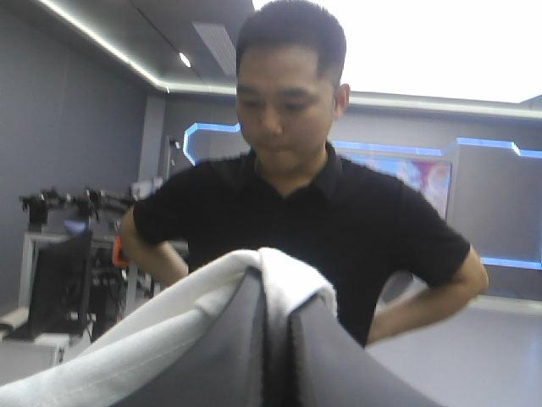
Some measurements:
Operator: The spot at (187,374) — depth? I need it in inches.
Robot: 2.7 in
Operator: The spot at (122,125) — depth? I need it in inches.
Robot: 189.7 in
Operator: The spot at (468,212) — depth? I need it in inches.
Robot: 201.5 in
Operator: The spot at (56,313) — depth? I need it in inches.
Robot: 76.0 in
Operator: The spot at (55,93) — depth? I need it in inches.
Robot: 141.9 in
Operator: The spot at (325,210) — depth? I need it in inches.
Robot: 28.1 in
